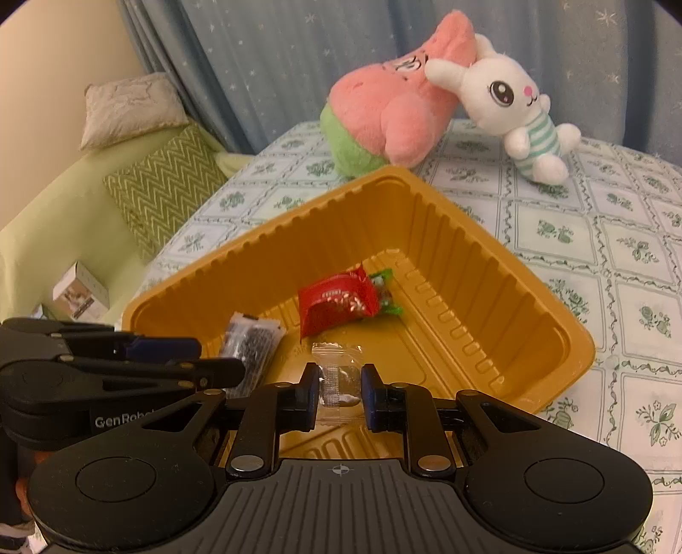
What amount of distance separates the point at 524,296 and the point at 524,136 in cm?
21.9

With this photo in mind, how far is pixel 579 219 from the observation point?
0.836ft

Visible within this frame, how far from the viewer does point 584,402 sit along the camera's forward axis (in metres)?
0.16

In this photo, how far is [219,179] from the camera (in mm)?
1045

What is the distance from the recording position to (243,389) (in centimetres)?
21.1

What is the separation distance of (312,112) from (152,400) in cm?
91.6

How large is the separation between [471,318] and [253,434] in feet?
0.59

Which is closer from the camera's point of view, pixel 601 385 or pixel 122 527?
pixel 122 527

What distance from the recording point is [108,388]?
0.10 meters

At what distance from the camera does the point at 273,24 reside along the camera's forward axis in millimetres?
615

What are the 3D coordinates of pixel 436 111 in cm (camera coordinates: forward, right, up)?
(28.9, 10.2, 19.5)

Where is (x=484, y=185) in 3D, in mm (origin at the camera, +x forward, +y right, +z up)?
(322, 165, 125)

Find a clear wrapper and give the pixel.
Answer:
(339,384)

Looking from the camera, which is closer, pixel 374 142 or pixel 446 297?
pixel 446 297

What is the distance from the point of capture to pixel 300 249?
25.7 centimetres

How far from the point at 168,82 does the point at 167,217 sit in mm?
600

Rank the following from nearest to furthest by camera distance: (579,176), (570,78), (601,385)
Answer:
1. (601,385)
2. (579,176)
3. (570,78)

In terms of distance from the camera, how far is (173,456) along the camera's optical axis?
5.4cm
